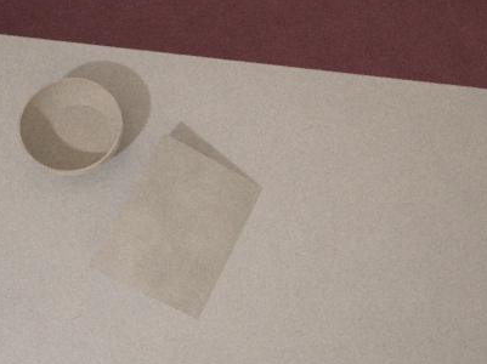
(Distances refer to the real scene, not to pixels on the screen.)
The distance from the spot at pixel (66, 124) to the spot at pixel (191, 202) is 14.1cm.
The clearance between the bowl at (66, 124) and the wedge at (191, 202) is 2.9cm.
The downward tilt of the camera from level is 76 degrees.
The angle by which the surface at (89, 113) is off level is 1 degree.
